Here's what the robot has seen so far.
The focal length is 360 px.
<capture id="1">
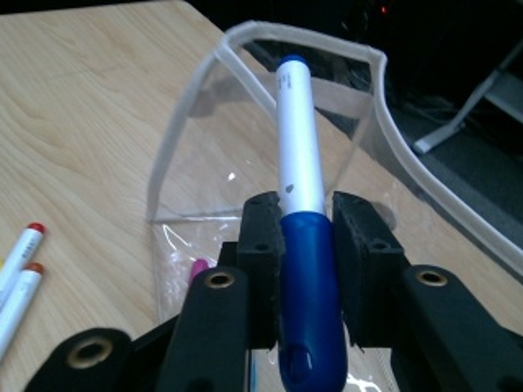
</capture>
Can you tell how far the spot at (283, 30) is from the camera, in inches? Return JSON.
{"result_in": 11.0}

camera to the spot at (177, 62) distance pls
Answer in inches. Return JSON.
{"result_in": 21.4}

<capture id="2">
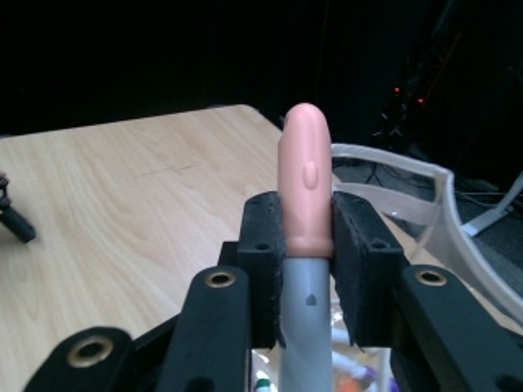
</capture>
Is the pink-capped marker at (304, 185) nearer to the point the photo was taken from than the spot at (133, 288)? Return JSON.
{"result": true}

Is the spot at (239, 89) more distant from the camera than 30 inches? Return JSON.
{"result": true}

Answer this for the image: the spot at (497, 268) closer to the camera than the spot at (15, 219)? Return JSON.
{"result": false}

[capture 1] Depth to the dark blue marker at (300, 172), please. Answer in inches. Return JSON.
{"result_in": 4.4}

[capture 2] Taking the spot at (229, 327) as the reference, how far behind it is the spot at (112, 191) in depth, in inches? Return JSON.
{"result_in": 17.0}

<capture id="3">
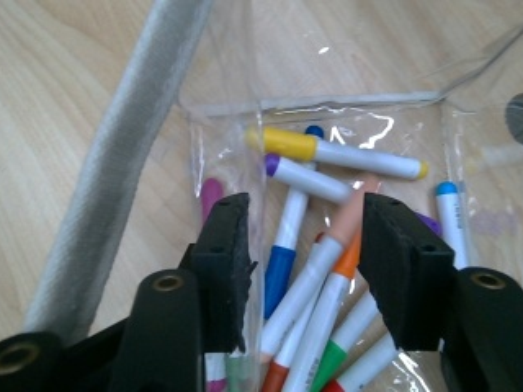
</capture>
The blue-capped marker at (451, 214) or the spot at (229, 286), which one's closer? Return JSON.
{"result": "spot at (229, 286)"}

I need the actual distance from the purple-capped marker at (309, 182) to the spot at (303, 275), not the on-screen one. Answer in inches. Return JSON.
{"result_in": 2.4}

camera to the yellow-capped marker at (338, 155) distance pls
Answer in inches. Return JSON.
{"result_in": 9.2}

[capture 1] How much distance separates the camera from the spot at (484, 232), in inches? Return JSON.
{"result_in": 6.6}

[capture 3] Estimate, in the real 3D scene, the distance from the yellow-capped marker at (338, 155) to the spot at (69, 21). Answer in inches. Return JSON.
{"result_in": 8.8}

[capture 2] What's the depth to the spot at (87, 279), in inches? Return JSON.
{"result_in": 15.0}

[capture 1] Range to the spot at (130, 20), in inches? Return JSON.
{"result_in": 23.0}

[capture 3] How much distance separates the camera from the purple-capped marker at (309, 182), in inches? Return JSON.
{"result_in": 9.1}

